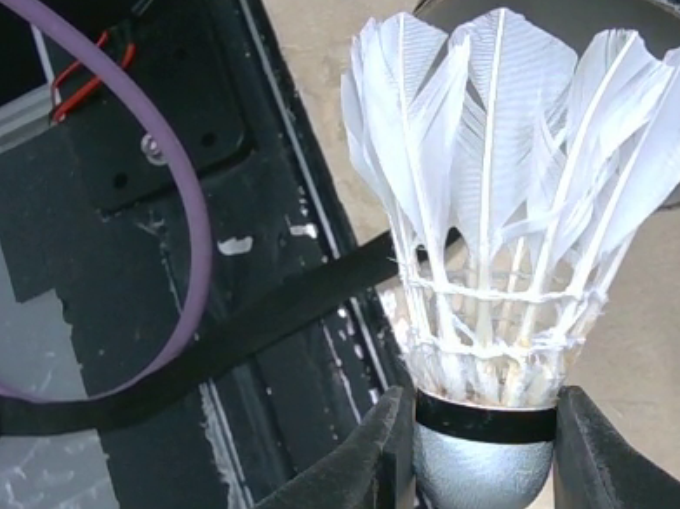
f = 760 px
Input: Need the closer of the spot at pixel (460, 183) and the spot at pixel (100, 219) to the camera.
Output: spot at pixel (460, 183)
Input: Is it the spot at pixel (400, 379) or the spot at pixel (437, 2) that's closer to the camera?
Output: spot at pixel (437, 2)
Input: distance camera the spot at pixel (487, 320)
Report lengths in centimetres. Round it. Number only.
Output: 12
